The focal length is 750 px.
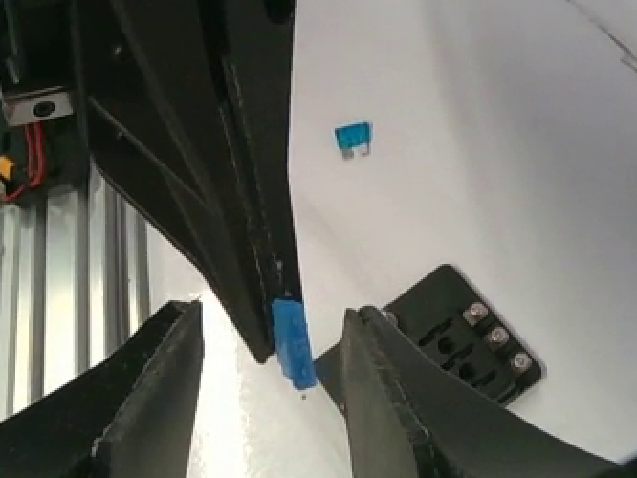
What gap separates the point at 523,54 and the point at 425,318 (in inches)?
6.27

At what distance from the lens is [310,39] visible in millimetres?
464

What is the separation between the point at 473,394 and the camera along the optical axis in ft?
0.320

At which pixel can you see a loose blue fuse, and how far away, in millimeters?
[354,140], 418 millimeters

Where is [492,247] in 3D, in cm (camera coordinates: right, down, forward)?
(8.5, 0.4, 37.4)

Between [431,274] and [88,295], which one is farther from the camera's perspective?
[88,295]

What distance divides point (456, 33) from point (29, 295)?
296mm

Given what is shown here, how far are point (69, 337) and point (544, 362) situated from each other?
258 mm

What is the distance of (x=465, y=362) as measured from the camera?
338mm

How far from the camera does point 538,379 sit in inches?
13.39

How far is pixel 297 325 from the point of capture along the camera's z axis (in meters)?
0.177

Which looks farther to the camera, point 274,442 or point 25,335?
point 25,335

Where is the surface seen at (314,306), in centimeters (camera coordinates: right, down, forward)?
(-0.2, 3.5, 39.0)

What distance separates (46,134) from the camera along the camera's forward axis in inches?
18.80

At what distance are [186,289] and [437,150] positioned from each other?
0.157m

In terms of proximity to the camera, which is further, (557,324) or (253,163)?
(557,324)

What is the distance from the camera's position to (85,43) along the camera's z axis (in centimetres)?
17.6

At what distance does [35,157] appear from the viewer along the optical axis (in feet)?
1.534
